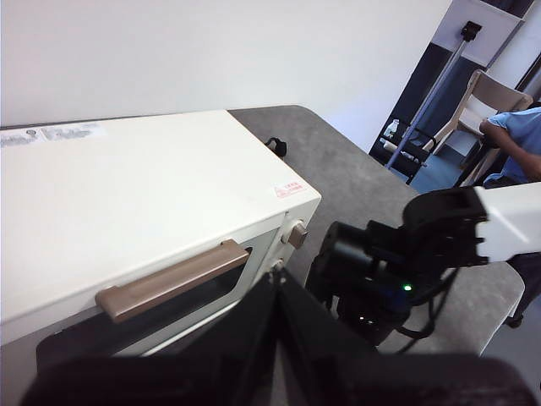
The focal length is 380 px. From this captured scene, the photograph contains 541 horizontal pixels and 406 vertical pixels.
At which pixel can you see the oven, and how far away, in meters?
[128,194], 0.359 meters

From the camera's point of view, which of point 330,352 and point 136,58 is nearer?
point 330,352

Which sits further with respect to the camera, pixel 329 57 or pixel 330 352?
pixel 329 57

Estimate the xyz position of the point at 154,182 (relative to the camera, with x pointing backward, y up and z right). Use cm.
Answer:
(-38.5, 2.1, -12.3)

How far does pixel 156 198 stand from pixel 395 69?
4.425 feet

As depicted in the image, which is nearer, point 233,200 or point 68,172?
point 68,172

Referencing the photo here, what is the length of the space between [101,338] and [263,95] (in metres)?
0.849

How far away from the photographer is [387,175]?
3.377 ft

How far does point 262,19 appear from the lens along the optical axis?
0.885m

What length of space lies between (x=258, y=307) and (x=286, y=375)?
2.5 cm

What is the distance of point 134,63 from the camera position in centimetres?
74.4

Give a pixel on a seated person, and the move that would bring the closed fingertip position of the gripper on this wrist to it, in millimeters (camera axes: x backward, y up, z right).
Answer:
(516,127), offset (-1406, 332, 947)

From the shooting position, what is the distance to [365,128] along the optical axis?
1.644 m

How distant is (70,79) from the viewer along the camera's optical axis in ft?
2.248

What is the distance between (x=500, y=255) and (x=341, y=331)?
305 mm

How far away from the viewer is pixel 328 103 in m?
1.327

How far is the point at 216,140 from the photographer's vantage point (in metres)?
0.483

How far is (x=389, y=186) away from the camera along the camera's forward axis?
987 millimetres

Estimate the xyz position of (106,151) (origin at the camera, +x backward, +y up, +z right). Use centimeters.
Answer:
(-39.7, 5.3, -17.6)
